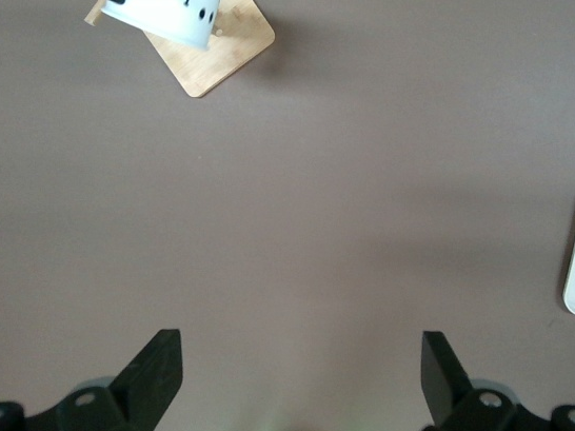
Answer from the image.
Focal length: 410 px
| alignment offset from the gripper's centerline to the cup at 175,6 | 115 mm to the left, 204 mm up |
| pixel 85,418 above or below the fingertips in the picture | below |
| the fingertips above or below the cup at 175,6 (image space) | below |
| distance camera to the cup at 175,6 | 333 mm |
